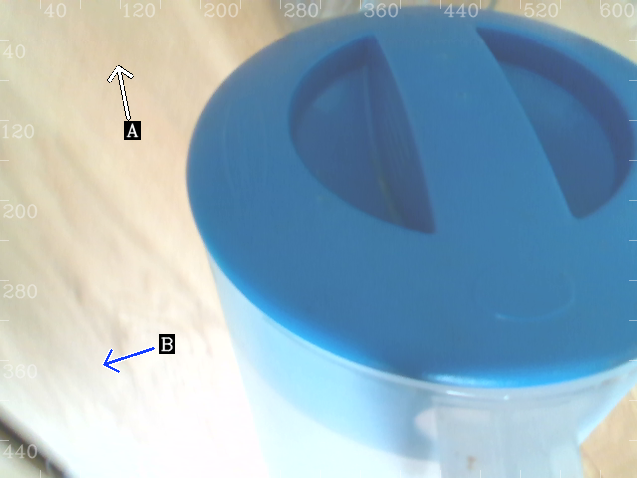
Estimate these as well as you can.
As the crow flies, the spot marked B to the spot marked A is 20.1 cm.
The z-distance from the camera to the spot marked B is 41.7 cm.
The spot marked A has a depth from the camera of 34.5 cm.
